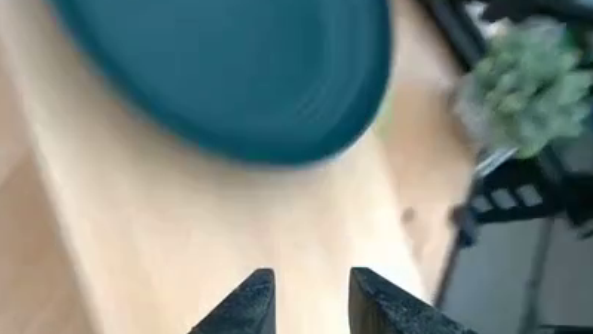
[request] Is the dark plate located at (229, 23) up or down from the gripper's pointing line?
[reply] up
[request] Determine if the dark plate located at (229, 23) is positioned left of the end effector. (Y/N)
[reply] Y
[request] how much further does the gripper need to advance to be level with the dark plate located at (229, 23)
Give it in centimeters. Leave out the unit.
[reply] 14.6
